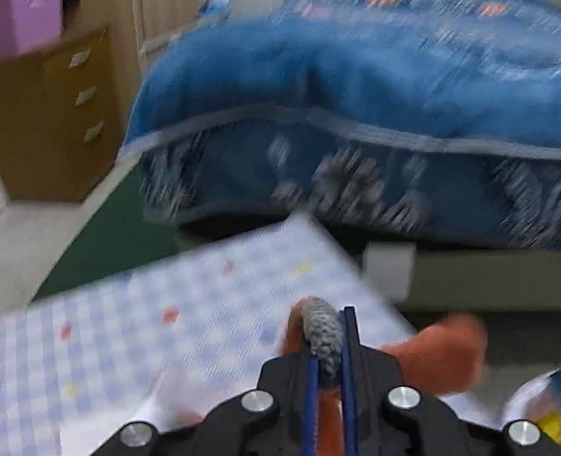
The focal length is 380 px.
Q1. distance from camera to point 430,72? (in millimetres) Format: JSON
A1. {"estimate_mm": 485}

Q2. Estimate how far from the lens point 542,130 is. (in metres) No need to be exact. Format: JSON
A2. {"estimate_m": 0.42}

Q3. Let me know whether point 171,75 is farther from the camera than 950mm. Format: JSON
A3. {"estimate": false}

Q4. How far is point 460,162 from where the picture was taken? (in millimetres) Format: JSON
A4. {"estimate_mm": 462}

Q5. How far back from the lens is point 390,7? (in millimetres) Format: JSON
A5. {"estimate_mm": 1550}

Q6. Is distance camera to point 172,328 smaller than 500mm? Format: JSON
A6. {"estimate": true}

